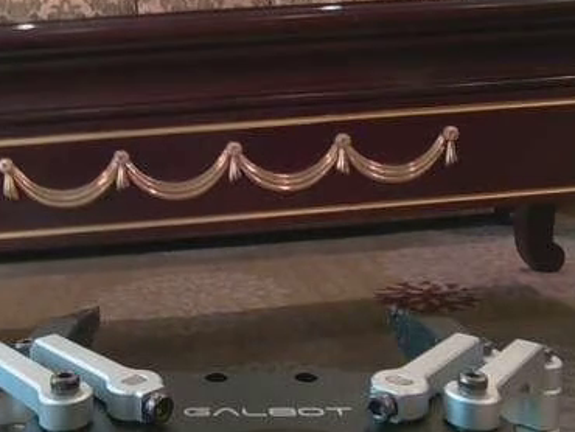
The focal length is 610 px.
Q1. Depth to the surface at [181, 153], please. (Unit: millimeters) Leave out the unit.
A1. 586

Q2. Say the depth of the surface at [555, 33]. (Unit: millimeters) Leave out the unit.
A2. 612

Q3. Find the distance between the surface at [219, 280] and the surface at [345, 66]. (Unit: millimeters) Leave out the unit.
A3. 1008

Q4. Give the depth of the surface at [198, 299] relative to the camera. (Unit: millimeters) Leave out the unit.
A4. 1385

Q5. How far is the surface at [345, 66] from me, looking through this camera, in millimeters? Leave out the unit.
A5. 589

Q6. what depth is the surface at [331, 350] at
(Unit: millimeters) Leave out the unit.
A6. 1077

